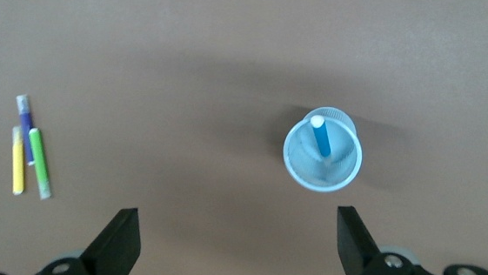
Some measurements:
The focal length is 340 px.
[request] I need the distance from the fingertips to the light blue cup seen at 322,149.
[reply] 298 mm
